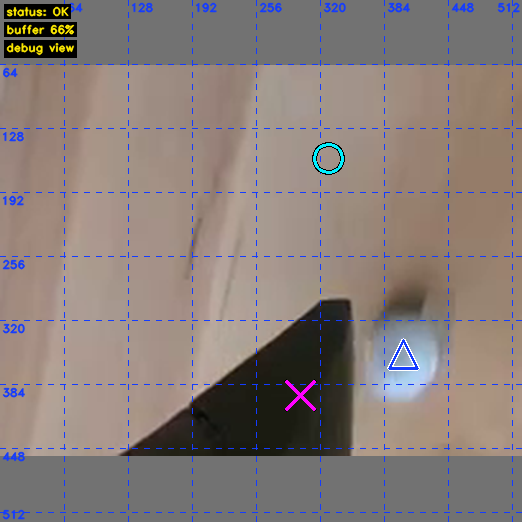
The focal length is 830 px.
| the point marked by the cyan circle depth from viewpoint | 22.7 centimetres |
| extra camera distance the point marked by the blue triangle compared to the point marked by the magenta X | 11.4 centimetres |
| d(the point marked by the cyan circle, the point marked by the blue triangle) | 6.3 centimetres |
